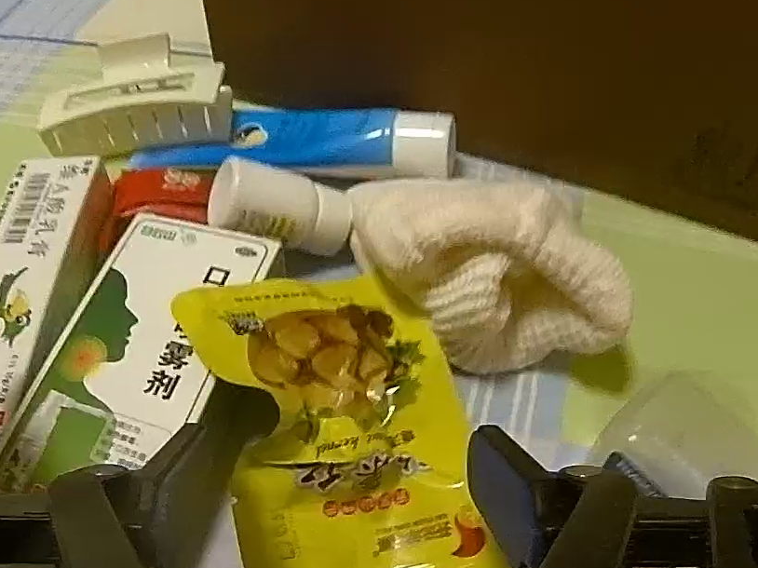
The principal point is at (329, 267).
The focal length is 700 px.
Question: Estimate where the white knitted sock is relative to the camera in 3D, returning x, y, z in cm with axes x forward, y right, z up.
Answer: (20.9, 5.2, -0.4)

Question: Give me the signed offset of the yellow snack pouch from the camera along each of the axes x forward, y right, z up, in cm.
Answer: (19.0, 0.4, -6.7)

